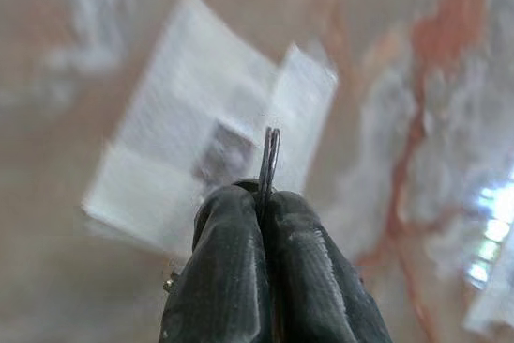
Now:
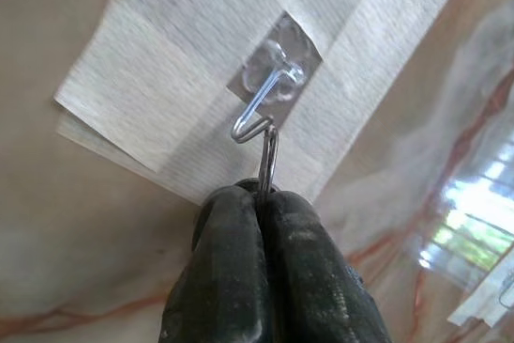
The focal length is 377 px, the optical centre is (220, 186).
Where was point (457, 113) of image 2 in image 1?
[383, 150]
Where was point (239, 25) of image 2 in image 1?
[192, 136]
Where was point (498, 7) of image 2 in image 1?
[381, 75]
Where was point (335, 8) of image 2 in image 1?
[254, 109]
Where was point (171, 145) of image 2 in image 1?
[164, 219]
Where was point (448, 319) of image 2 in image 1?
[463, 325]
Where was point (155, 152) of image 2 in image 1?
[155, 226]
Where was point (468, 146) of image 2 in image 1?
[407, 172]
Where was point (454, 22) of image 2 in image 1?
[348, 93]
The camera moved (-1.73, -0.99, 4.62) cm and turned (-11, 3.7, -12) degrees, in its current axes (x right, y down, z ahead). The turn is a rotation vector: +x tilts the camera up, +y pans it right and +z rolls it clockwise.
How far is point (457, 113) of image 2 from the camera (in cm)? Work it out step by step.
In image 1: (383, 150)
Lens distortion: small
Without the rotation = (383, 150) rotated by (11, -3.7, 12) degrees = (371, 110)
Disparity in x = 371 - 457 = -86 px
Pixels from centre = 371 - 220 = 151 px
Depth = (focal length * move right - pixels from centre * move ahead) / disparity = (377 * (-1.73) - 151 * 4.62) / (-86) = (-652.21 - 697.62) / (-86) = -1349.83 / (-86) = 15.7 cm
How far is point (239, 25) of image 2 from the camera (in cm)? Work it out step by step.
In image 1: (192, 136)
Lens distortion: small
Without the rotation = (192, 136) rotated by (11, -3.7, 12) degrees = (185, 52)
Disparity in x = 185 - 239 = -54 px
Pixels from centre = 185 - 220 = -35 px
Depth = (focal length * move right - pixels from centre * move ahead) / disparity = (377 * (-1.73) - (-35) * 4.62) / (-54) = (-652.21 - (-161.7)) / (-54) = -490.51 / (-54) = 9.1 cm
